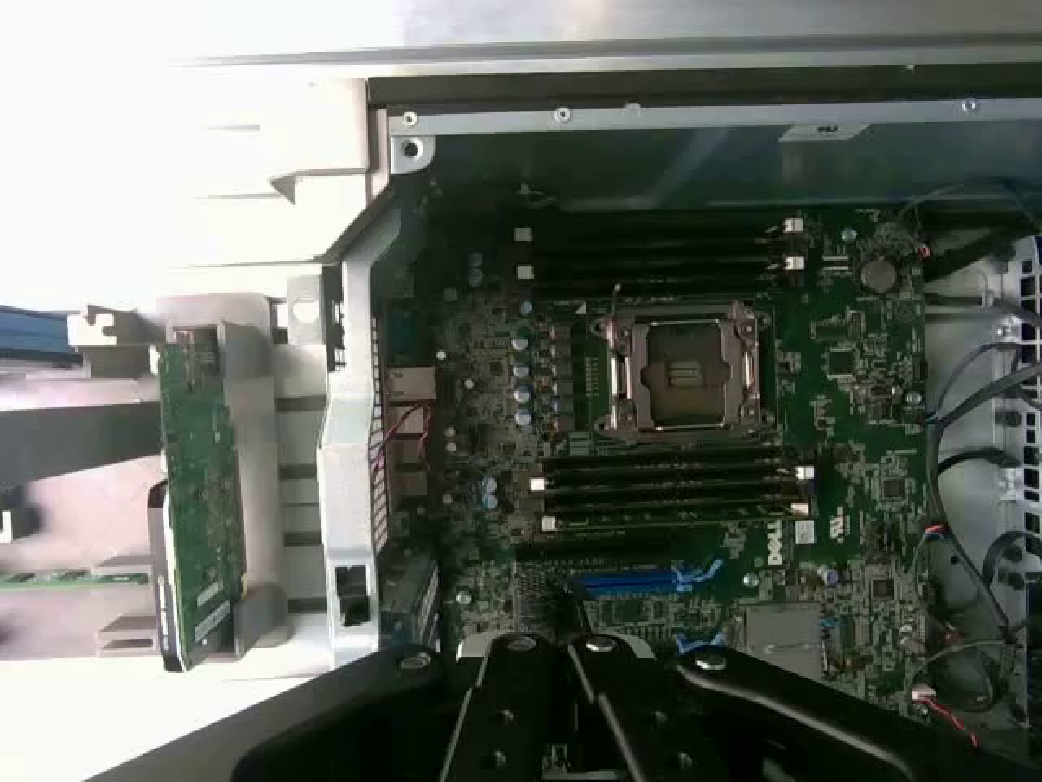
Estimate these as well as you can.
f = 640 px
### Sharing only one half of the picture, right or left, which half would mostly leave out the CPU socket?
Left

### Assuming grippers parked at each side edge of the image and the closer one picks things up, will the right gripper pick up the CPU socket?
Yes

